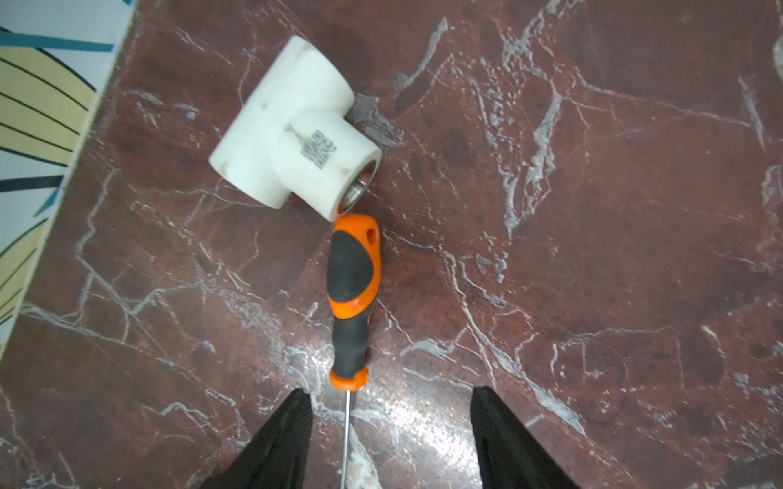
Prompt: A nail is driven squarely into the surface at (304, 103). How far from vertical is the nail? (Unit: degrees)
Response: Approximately 18°

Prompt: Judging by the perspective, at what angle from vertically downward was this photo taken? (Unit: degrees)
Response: Approximately 6°

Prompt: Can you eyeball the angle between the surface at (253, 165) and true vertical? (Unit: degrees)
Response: Approximately 69°

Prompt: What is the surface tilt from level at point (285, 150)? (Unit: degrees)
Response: Approximately 13°

